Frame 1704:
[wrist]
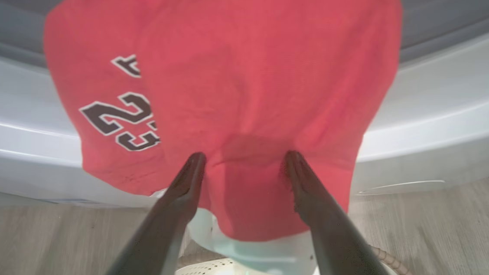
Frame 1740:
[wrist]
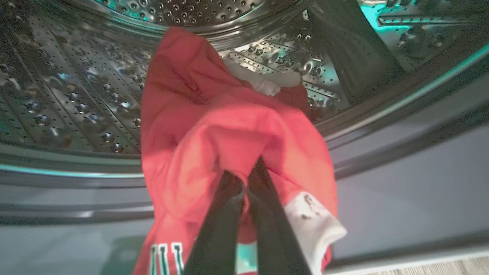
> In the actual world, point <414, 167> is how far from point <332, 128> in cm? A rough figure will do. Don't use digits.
Six centimetres
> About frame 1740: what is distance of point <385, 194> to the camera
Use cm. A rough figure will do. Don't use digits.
Thirteen centimetres
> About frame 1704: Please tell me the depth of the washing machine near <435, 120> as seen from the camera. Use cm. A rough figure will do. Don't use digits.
Fourteen centimetres
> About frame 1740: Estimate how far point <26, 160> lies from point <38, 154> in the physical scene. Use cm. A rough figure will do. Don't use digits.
One centimetre
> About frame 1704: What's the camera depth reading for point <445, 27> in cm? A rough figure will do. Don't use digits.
Eight centimetres
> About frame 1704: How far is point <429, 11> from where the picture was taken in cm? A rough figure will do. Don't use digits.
Eight centimetres
